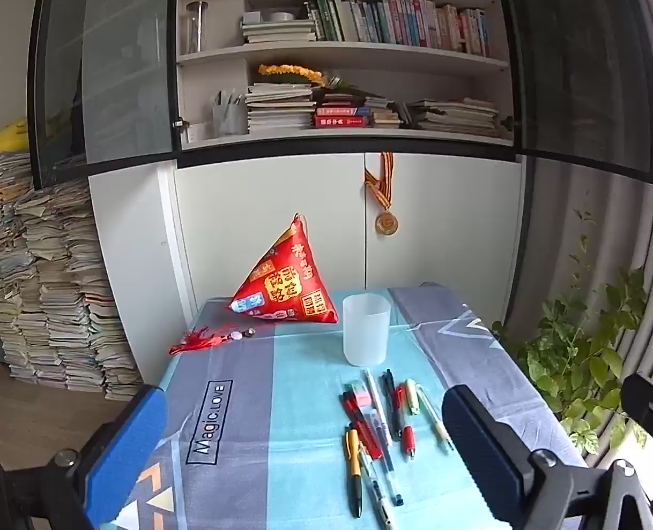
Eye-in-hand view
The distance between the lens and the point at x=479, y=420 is 82 mm.
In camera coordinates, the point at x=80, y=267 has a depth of 888 mm.
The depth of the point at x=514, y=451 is 66 mm.
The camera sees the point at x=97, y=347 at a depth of 1001 mm.
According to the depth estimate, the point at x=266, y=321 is 638 mm from the camera.
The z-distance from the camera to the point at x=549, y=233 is 878 mm.
